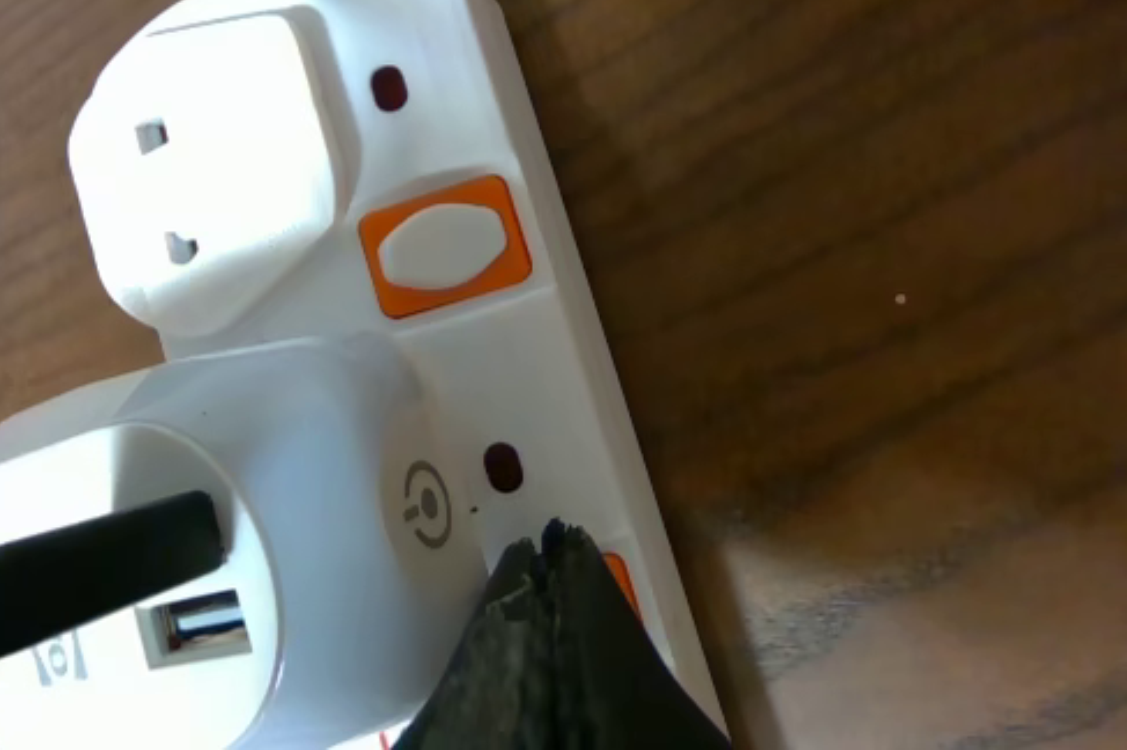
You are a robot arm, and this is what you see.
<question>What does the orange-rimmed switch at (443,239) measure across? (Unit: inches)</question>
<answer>0.6 in.</answer>
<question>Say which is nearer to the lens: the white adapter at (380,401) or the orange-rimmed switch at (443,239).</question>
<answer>The white adapter.</answer>
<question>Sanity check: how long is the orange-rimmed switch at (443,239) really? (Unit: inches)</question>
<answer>0.8 in.</answer>
